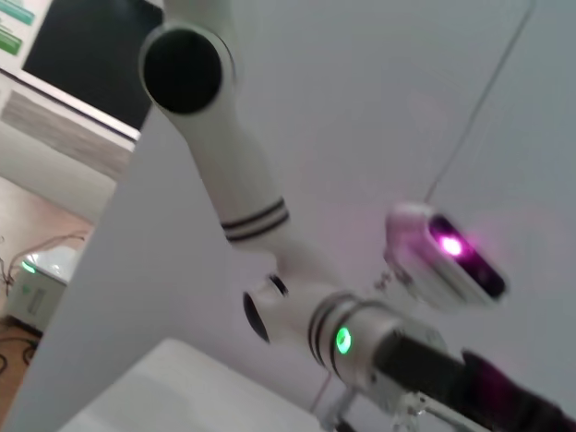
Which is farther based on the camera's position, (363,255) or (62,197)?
(62,197)

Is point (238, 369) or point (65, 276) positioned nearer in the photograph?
point (238, 369)

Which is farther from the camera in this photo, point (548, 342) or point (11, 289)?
point (11, 289)

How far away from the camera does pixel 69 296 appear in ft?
2.562

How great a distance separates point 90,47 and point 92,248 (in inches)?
154.08

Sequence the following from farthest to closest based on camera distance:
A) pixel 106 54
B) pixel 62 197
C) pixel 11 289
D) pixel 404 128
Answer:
pixel 106 54, pixel 62 197, pixel 11 289, pixel 404 128

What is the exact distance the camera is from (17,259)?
233.2 centimetres

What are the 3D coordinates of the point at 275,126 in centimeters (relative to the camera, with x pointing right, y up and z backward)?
(-1.6, 11.6, -71.7)

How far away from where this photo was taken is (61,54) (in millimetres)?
4274

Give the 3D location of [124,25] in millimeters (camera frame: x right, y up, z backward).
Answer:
(-1215, 1416, -4206)

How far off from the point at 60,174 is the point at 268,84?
3.179 m

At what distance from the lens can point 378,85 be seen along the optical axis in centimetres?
69.7

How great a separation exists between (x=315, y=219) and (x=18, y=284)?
148.5 cm

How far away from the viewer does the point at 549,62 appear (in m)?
0.673

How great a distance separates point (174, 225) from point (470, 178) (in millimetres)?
386

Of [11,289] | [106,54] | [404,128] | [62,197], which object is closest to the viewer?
[404,128]

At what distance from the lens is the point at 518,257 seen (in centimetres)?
70.7

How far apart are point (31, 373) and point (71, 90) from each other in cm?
392.0

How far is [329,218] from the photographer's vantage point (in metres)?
0.724

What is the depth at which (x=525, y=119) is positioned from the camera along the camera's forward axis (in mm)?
685

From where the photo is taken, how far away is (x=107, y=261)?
765mm

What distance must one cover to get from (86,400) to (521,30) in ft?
2.454

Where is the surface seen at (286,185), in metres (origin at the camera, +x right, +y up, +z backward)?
(-0.002, 0.040, -0.725)
